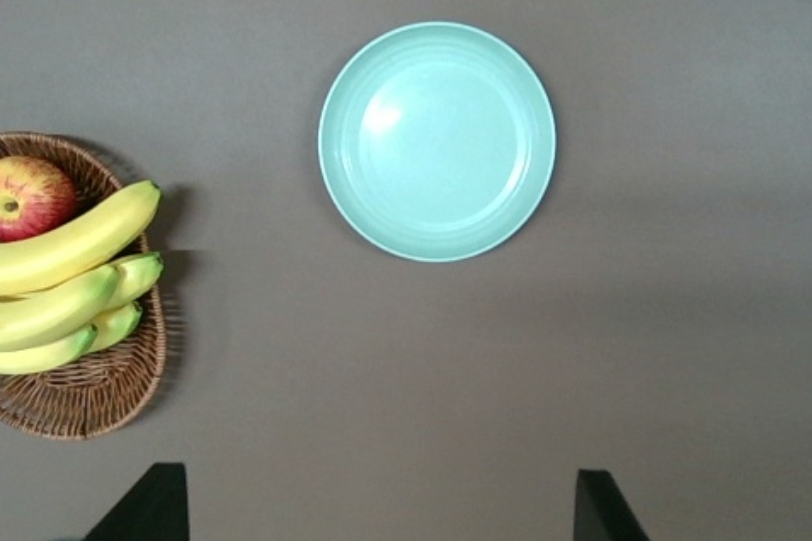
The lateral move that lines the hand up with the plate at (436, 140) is 2.0 cm to the right.
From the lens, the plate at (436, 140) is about 56.8 cm away.
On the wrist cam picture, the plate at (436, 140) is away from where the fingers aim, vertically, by 12.7 cm up.
